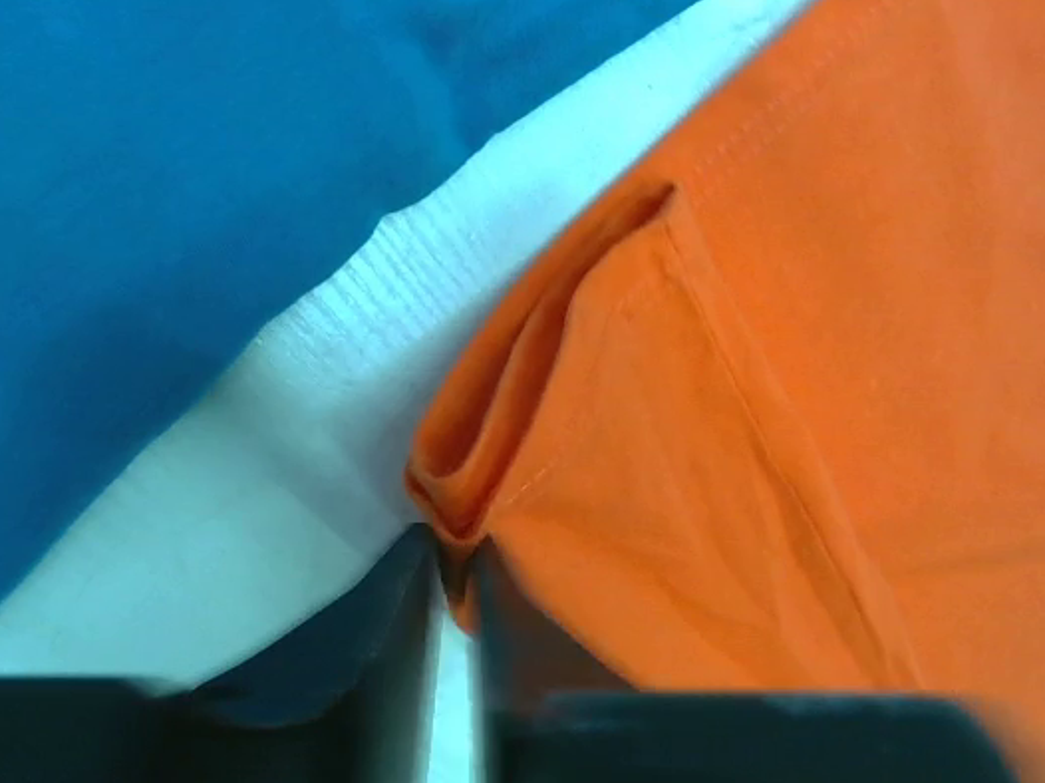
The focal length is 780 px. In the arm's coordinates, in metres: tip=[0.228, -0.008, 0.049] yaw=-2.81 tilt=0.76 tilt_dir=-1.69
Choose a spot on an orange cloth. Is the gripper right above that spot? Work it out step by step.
Orange cloth: at (779, 430)
Going straight down, the gripper lands at: (406, 509)
Error right in the picture ≈ 0.104 m
Error up in the picture ≈ 0.012 m
Picture right, in the arm's axes = (cos(yaw), sin(yaw)) = (cos(-2.81), sin(-2.81)) = (-0.946, -0.326)
Picture up, in the arm's axes = (-sin(yaw), cos(yaw)) = (0.326, -0.946)
Move = error right · picture right + error up · picture up = 0.104 · (-0.946, -0.326) + 0.012 · (0.326, -0.946) = (-0.094, -0.045) m
Goal = tip + move = (0.228, -0.008) + (-0.094, -0.045) = (0.134, -0.053) m
Length of the move = √((-0.094)² + (-0.045)²) = 0.104 m
Lined up (within 0.02 m)? 0.104 ≥ 0.02, so no
